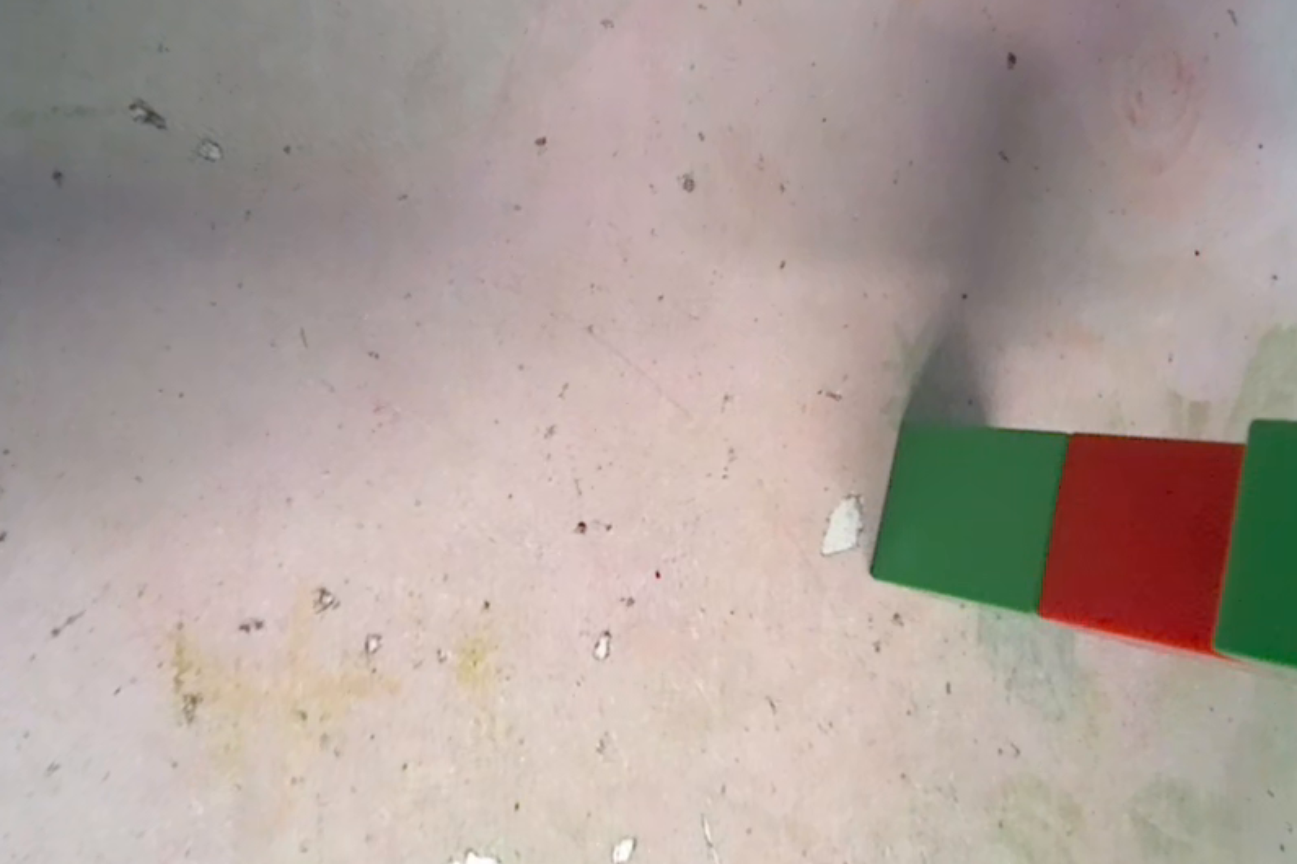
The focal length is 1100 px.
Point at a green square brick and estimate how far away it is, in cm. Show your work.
Pixel: (970, 486)
Edges: (886, 492), (1051, 524)
Apparent size = √((1051 - 886)² + (524 - 492)²) = 168 px
Physical size ≈ 3.4 cm
Depth = focal length × physical size / apparent size = 1100 × 3.4 / 168 = 22.3 cm
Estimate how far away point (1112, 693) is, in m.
0.270
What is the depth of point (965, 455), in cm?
21.1
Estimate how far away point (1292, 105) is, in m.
0.304
